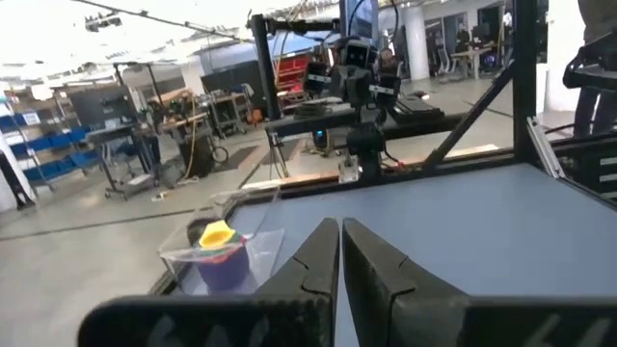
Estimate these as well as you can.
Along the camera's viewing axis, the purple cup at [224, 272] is 473 mm out.
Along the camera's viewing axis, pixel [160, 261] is 2489 mm out.
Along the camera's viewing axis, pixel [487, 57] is 4550 mm out.
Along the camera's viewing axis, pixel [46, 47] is 4771 mm out.
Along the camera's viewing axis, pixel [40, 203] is 5088 mm out.
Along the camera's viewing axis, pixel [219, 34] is 5175 mm out.
